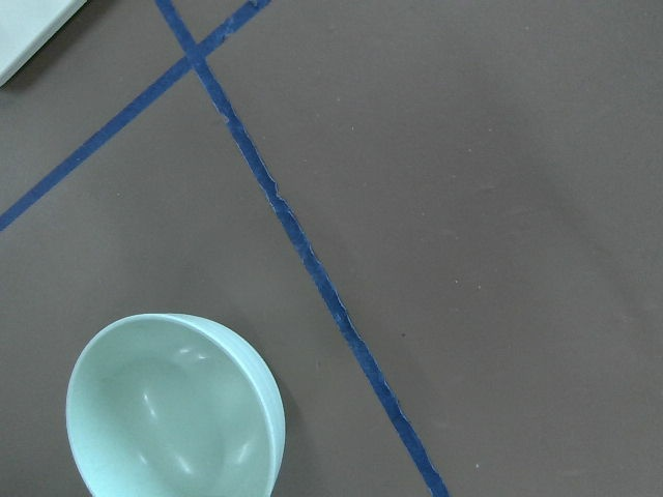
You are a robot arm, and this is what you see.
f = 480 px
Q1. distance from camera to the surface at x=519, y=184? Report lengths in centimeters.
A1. The surface at x=519, y=184 sits about 24.9 centimeters away.

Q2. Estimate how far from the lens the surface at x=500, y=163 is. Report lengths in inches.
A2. Depth: 9.9 inches.

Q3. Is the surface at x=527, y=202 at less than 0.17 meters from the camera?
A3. No.

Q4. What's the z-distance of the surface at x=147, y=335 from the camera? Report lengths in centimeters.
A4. Roughly 28.2 centimeters from the viewpoint.

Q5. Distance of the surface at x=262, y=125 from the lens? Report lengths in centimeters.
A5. 29.1 centimeters, roughly.

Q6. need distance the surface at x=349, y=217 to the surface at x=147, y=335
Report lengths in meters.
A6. Straight line: 0.137 meters.

